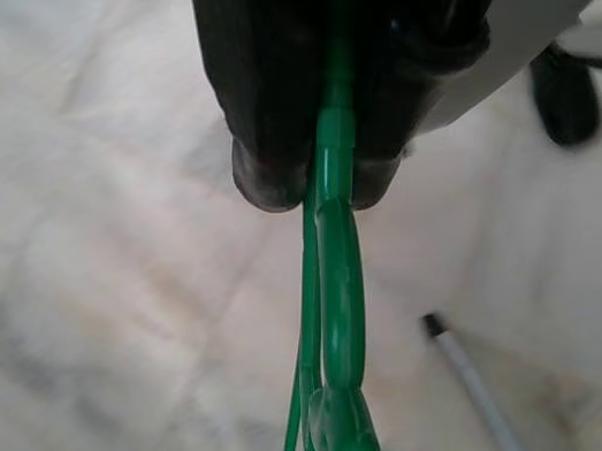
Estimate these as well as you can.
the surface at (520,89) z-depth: 61.4 cm
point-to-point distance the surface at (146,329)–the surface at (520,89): 57.7 cm
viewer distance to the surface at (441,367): 58.4 cm
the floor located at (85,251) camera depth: 58.4 cm
